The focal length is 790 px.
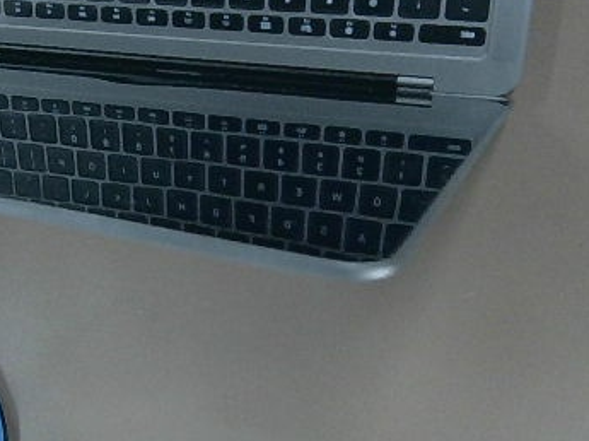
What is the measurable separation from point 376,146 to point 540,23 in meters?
0.120

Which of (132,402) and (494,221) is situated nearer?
(494,221)

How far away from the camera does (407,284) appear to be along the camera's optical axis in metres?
0.355

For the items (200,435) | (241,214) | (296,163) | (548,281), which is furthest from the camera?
(200,435)

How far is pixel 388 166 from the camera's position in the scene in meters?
0.211

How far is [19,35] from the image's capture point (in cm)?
39.3

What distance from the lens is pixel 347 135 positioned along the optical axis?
25.5cm

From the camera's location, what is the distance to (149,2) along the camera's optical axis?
0.365 m

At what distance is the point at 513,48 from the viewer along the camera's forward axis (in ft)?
1.035

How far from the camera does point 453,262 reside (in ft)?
1.136

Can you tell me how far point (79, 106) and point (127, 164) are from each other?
9.6 centimetres

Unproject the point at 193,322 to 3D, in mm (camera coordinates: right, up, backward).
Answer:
(-51, -52, -398)

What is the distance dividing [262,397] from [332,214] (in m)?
0.244

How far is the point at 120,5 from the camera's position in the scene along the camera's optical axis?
1.219 feet

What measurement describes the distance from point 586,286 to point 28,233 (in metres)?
0.283

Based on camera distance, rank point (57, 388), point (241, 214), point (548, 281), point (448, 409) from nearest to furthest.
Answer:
point (241, 214), point (548, 281), point (448, 409), point (57, 388)

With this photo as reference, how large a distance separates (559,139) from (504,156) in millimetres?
22

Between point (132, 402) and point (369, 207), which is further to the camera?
point (132, 402)

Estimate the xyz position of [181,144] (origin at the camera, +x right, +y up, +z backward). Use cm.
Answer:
(-3.3, 2.2, -22.9)

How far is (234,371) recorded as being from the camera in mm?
395

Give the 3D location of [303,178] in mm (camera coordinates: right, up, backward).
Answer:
(2, 10, -195)

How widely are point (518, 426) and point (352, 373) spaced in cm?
7.7
